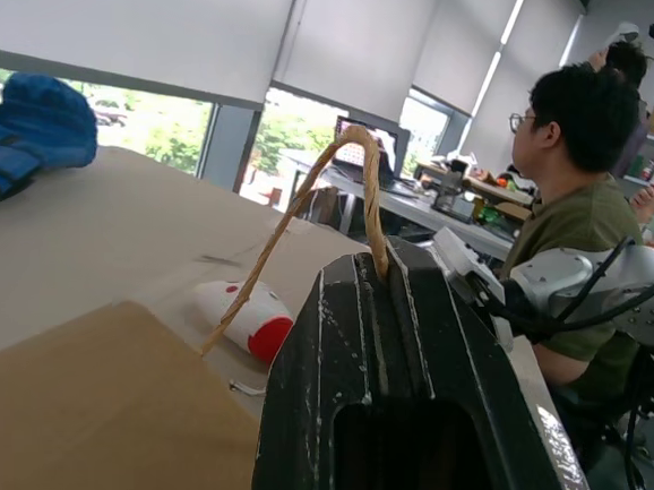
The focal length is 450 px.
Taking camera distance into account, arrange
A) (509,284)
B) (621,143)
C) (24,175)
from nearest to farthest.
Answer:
(509,284)
(24,175)
(621,143)

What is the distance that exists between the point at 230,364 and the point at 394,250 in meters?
0.29

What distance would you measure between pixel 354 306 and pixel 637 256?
35.0 cm

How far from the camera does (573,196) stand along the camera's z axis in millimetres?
840

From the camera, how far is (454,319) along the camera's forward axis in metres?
0.07

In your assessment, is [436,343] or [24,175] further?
[24,175]

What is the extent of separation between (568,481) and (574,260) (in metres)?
0.16

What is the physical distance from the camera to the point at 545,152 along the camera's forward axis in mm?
867

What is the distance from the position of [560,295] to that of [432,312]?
1.028 ft

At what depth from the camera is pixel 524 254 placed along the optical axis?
875 mm

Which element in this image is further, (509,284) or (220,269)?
(220,269)

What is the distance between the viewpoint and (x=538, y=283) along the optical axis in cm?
34.3

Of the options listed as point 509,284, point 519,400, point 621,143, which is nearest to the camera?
point 519,400

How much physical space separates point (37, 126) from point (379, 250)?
0.69 meters

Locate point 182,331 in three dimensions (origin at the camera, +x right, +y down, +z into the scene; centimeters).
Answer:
(-11.8, 7.1, 37.0)

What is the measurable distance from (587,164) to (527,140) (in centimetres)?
11.8

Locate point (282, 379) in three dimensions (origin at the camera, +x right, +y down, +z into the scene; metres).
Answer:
(-0.006, 0.019, 0.064)

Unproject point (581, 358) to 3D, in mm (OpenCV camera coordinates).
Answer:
(432, 193, 759)

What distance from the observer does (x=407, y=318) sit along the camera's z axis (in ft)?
0.21

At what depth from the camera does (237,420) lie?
0.955ft

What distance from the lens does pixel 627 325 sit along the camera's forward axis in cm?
34.9

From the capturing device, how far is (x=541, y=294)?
13.34 inches

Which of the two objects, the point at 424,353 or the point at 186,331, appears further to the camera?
the point at 186,331
